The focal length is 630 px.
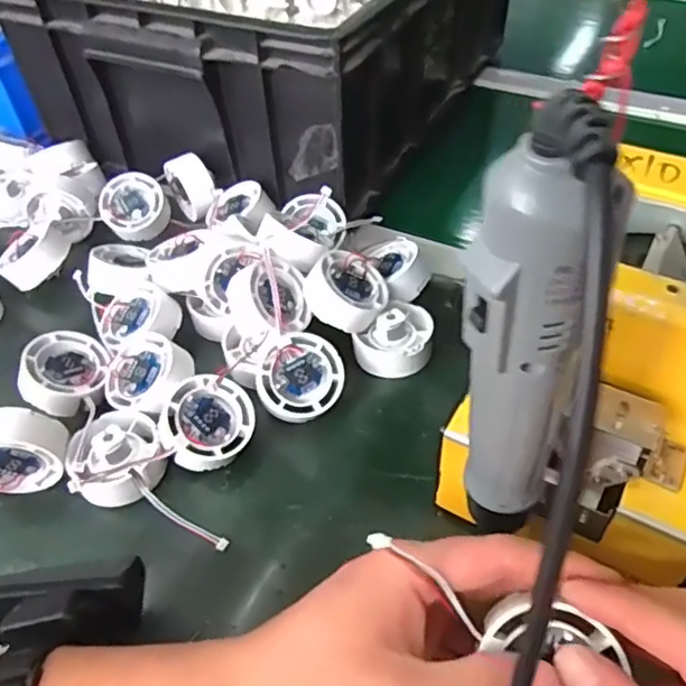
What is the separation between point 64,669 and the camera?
24.8 cm

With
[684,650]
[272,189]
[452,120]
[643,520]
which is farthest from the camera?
[452,120]

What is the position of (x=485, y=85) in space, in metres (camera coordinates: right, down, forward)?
(0.175, -0.314, 0.769)

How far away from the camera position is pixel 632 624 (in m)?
0.21

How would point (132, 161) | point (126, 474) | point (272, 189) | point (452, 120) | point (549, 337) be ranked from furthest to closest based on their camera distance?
point (452, 120) → point (132, 161) → point (272, 189) → point (126, 474) → point (549, 337)

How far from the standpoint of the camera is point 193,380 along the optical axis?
1.275ft

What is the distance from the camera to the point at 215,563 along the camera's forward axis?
347mm

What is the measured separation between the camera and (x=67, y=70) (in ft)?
1.82

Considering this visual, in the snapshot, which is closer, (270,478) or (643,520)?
(643,520)

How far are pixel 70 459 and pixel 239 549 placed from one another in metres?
0.12

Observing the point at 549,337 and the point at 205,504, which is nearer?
the point at 549,337

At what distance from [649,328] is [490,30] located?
600 millimetres

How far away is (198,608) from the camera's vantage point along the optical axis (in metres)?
0.33

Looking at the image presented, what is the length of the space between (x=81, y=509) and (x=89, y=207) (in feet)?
0.91

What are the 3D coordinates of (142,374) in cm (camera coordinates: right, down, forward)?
(-13.0, 2.1, 40.7)

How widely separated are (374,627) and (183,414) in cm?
19.5

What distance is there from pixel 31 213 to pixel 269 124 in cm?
21.8

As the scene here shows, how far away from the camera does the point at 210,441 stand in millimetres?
375

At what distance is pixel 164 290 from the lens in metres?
0.45

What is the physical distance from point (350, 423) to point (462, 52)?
0.48m

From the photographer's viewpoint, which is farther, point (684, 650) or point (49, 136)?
point (49, 136)

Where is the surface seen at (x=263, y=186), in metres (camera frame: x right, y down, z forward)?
(-0.066, -0.130, 0.522)

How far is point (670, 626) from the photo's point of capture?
7.97 inches
